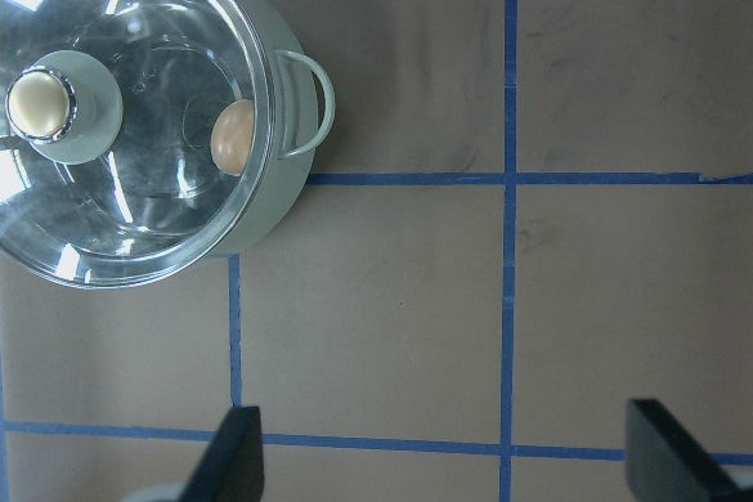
vertical distance from gripper axis to the lid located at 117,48 (tool frame)? Round it. Write numbers in words.
Answer: Up: six inches.
the move, not forward, that aims the claw at the beige knob located at 37,98? Round it. Write numbers in words.
Answer: Left: nine inches, up: four inches.
How much space is there between your fingertips and the egg located at 232,134? Round it. Write numbers in words.
Answer: Thirteen inches.
Left or right: which way must the jaws travel to line up with the lid?
Answer: Left.
What's the range from the camera to the beige knob located at 37,98? Round it. Write numbers in words.
Answer: Thirteen inches.
